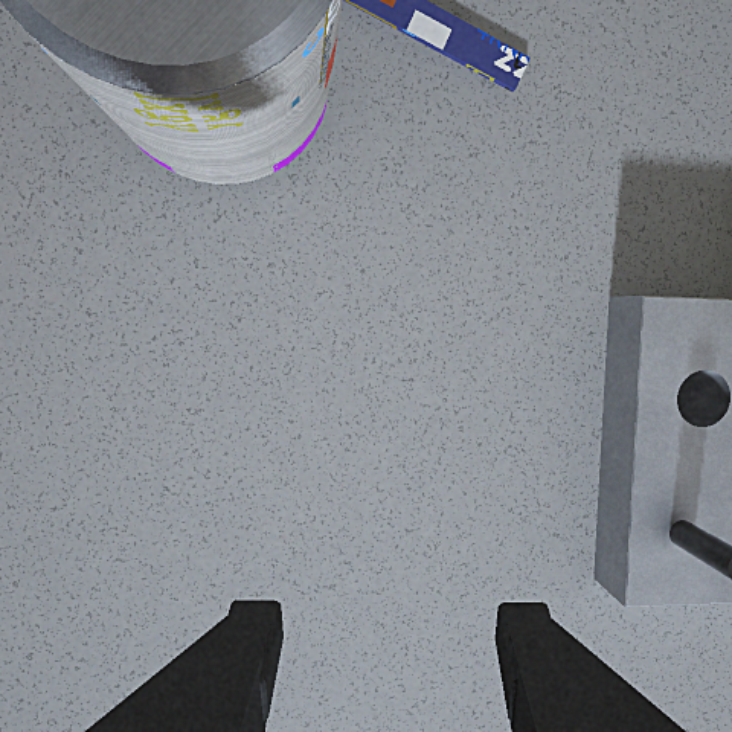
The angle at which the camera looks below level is 83 degrees.
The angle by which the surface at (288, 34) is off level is 45 degrees.
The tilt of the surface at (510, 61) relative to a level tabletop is 0 degrees.
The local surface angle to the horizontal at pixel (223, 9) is 0 degrees.
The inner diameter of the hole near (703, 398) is 2 centimetres.
